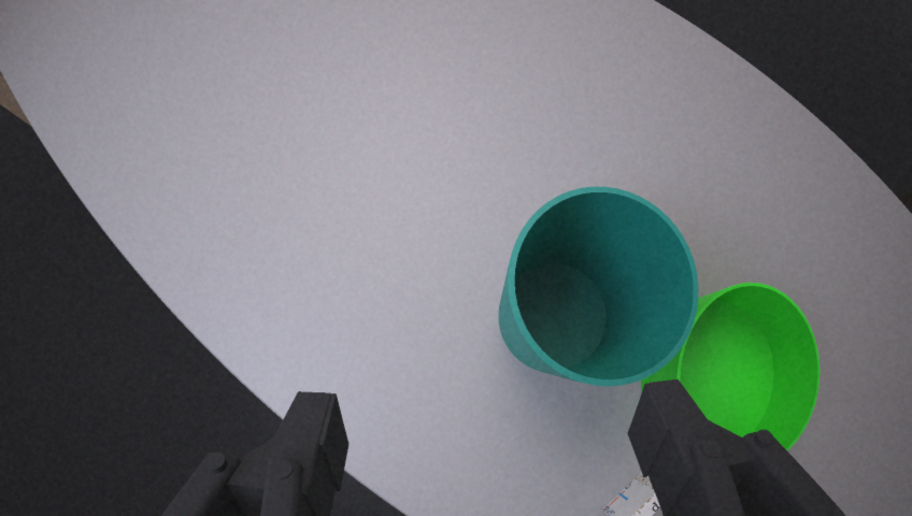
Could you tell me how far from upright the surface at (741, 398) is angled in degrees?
90
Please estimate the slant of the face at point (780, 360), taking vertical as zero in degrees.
0
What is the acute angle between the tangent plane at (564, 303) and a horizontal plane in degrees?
0
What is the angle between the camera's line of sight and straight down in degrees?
14
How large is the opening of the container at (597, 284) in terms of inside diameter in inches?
3
